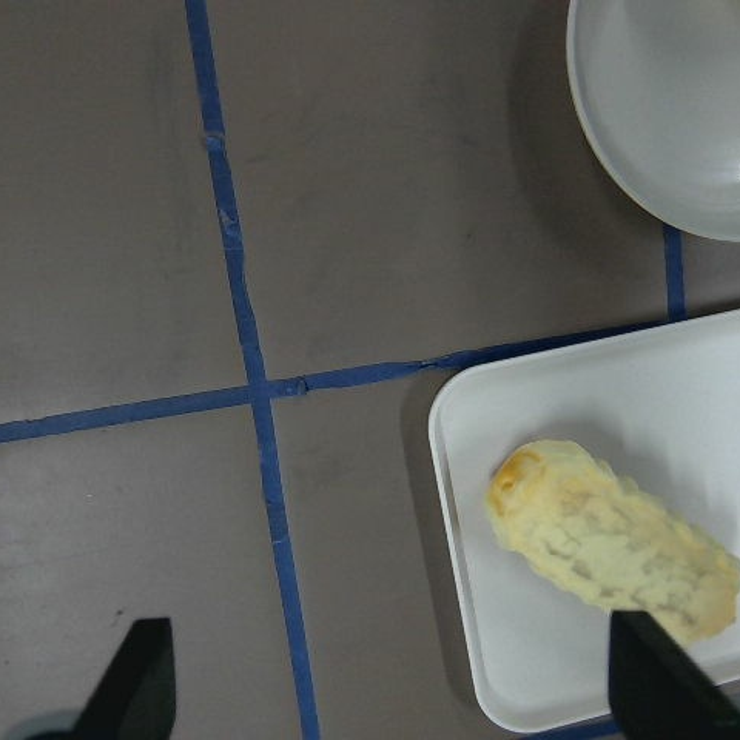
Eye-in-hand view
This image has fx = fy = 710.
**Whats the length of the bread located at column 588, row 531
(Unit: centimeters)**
14.9

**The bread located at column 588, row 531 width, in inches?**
2.6

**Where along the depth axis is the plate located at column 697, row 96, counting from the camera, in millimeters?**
383

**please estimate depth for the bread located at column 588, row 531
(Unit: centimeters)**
36.8

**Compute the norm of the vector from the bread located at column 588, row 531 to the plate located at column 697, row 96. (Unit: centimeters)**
24.0

